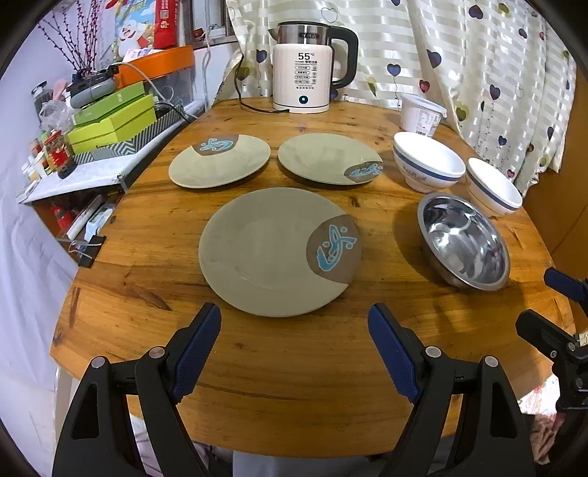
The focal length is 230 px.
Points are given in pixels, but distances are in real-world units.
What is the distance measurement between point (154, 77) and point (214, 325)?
2.193 ft

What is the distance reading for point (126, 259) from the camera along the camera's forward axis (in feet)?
0.67

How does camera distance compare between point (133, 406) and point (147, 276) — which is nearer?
point (133, 406)

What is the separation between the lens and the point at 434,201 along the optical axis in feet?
0.70

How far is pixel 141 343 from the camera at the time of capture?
0.15 m

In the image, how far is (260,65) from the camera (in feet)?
1.66

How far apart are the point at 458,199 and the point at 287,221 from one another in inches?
8.18

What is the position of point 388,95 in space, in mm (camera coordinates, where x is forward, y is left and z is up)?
(573, -317, 497)

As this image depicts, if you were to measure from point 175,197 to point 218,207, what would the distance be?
7.1cm

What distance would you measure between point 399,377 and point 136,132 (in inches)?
24.02

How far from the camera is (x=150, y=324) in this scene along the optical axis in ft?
0.53

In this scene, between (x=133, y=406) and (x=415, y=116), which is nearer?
(x=133, y=406)

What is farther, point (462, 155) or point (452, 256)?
point (462, 155)

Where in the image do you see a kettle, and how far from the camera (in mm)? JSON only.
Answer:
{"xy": [303, 69], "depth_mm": 383}

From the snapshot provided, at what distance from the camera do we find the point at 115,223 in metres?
0.24

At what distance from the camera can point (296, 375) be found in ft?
0.47

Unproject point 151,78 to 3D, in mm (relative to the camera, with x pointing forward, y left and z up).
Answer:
(390, 381, 454)

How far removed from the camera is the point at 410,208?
25.9 centimetres
